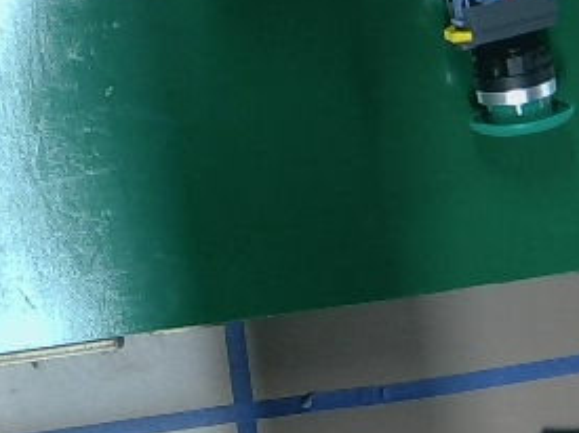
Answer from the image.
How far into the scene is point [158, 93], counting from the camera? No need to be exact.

Estimated at 39cm.

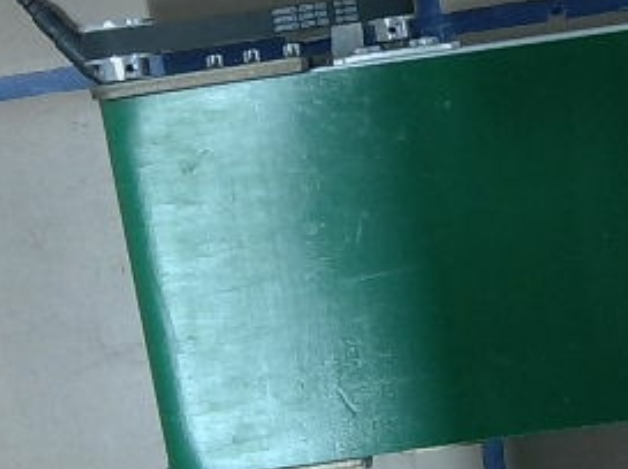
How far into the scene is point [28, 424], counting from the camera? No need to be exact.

Estimated at 50cm.

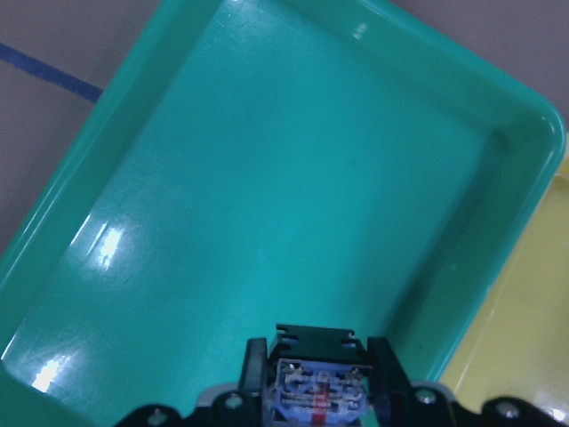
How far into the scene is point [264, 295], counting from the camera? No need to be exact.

Estimated at 26cm.

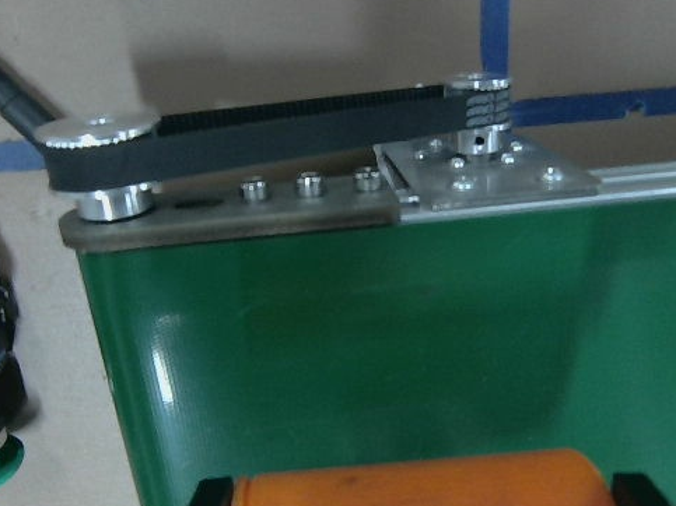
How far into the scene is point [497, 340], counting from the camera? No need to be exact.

Estimated at 18cm.

